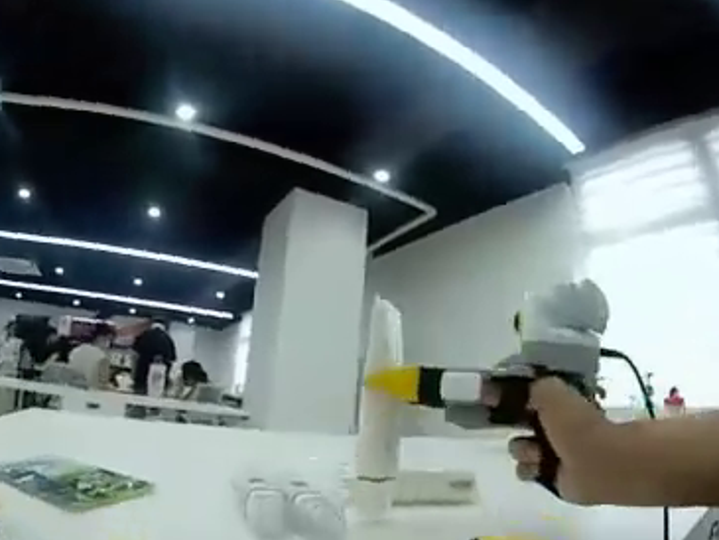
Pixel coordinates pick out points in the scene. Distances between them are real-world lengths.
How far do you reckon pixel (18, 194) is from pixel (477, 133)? approximately 4.22 m
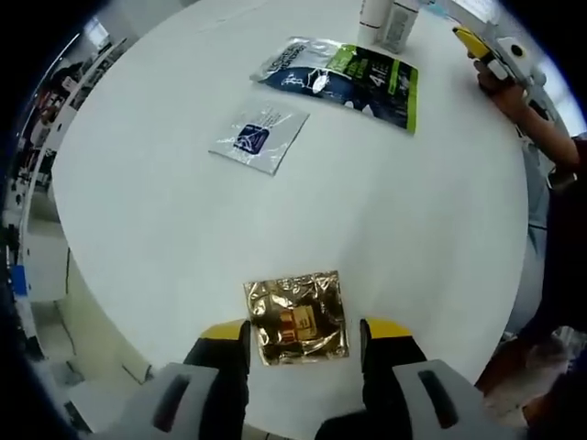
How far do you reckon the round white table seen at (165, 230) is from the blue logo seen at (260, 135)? approximately 0.10 m
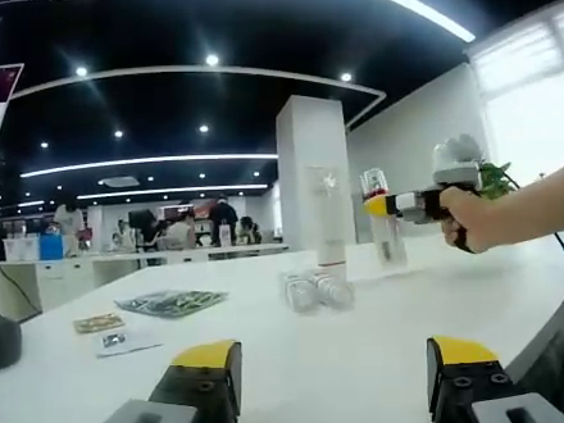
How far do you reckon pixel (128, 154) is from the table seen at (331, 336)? approximately 5.19 m
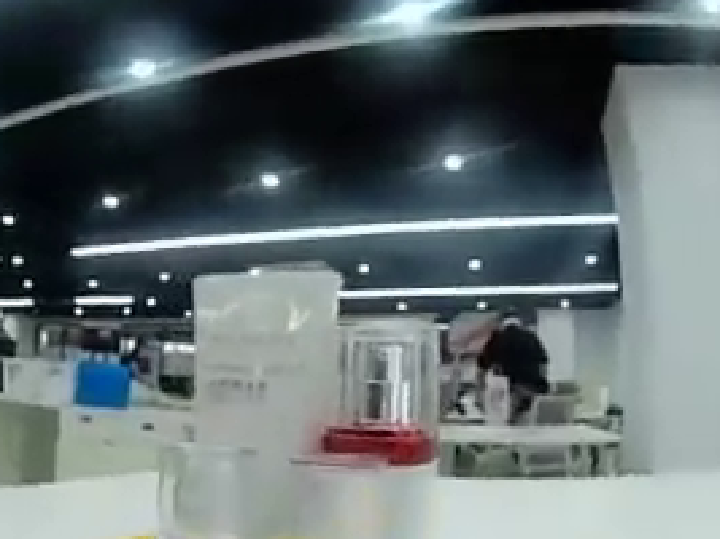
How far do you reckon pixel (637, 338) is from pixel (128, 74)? approximately 3.06 m
